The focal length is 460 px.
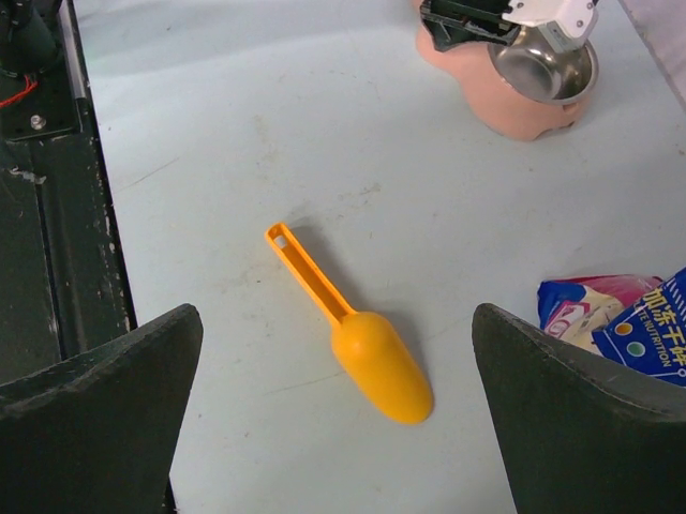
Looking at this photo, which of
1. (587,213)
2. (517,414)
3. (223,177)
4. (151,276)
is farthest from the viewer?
(587,213)

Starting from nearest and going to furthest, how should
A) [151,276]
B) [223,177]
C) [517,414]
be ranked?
[517,414] < [151,276] < [223,177]

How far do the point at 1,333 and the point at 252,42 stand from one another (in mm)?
401

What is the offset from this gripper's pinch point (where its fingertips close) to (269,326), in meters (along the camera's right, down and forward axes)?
(-0.068, 0.048, 0.293)

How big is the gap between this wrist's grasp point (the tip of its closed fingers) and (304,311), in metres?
0.31

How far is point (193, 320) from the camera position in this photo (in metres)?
0.14

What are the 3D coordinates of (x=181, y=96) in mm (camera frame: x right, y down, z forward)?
(-178, -176, 504)

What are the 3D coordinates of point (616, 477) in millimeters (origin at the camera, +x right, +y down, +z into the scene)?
(43, 35, 73)

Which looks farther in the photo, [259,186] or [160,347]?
[259,186]

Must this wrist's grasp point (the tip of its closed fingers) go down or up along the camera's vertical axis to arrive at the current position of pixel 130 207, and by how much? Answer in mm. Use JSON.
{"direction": "up", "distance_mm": 68}

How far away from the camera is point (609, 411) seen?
0.243 feet

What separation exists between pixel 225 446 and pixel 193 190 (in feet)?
0.82

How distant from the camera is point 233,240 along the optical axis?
1.517 feet

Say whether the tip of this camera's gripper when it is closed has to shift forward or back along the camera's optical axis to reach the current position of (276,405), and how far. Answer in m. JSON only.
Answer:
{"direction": "forward", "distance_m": 0.272}

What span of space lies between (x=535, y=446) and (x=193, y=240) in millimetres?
407

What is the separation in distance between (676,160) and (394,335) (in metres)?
0.44

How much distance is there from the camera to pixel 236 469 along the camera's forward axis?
1.313ft

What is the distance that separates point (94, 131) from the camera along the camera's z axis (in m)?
0.48

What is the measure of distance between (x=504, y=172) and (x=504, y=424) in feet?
1.50

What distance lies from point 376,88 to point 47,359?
0.44 metres

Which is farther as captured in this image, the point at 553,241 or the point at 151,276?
the point at 553,241

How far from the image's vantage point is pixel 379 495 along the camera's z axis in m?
0.41

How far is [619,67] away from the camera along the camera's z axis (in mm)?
608

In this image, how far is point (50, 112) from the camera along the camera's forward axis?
468mm

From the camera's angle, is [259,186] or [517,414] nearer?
[517,414]

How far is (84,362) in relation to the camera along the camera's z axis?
3.78 inches

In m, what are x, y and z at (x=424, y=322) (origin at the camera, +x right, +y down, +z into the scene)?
(0.082, 0.066, 0.464)
